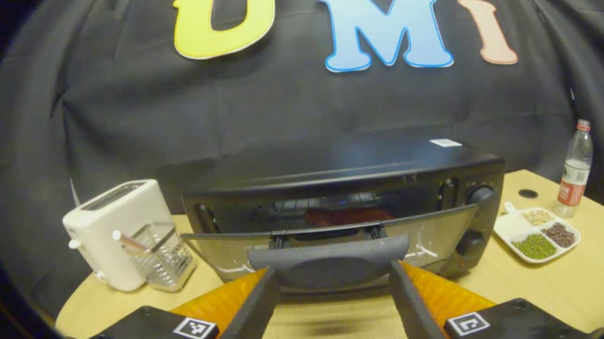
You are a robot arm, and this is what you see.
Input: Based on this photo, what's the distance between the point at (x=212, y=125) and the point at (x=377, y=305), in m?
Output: 0.560m
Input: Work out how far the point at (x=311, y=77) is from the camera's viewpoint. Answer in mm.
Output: 539mm
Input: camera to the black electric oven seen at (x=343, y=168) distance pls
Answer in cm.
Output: 24.0cm
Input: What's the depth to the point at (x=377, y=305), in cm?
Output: 25.9cm
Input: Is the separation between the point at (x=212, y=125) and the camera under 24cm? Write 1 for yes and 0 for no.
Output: 0
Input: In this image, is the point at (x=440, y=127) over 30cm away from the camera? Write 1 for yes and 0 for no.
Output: 1
